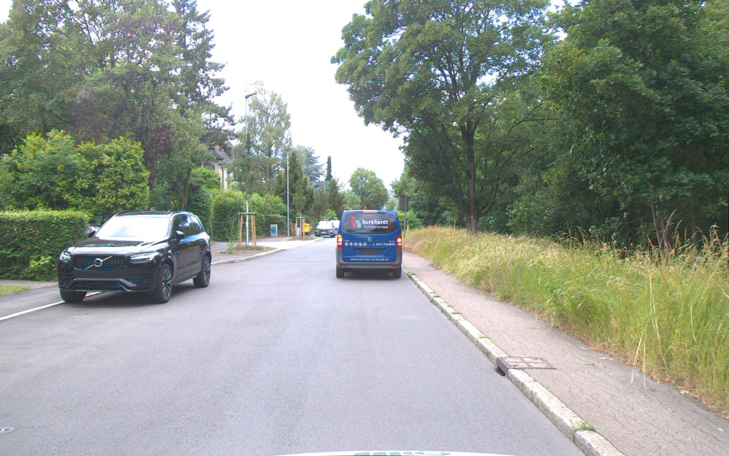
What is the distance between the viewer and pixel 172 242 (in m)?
12.5

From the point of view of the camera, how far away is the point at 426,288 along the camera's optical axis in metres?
14.1

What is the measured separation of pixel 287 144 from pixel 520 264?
58.9m

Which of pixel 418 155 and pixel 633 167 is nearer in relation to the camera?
pixel 633 167

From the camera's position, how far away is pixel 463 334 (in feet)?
27.8

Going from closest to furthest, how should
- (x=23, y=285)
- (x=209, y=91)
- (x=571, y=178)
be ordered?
(x=23, y=285)
(x=571, y=178)
(x=209, y=91)

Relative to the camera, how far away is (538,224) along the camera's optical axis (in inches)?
1481

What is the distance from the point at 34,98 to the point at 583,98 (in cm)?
2214

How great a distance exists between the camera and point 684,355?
19.1ft

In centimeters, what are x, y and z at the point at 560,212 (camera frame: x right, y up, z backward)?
(971, 57, -3130)

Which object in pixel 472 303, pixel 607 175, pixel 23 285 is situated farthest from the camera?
pixel 607 175

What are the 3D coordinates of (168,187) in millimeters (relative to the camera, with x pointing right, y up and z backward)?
(-11497, 2026, -34934)

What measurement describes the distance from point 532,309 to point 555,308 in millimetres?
2186

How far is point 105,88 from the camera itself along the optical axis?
23976 millimetres

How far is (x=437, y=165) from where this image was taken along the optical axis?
37.5m

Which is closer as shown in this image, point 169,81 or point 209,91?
point 169,81

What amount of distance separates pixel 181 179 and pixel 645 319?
31.8 m

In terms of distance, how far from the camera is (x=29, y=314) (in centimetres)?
1029

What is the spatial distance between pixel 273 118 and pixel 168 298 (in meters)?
59.4

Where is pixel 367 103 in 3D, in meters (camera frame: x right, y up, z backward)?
(-0.19, 7.32, -38.88)

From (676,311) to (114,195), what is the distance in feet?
71.8

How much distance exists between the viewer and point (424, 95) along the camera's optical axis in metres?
33.6

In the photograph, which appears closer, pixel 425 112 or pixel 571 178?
pixel 571 178
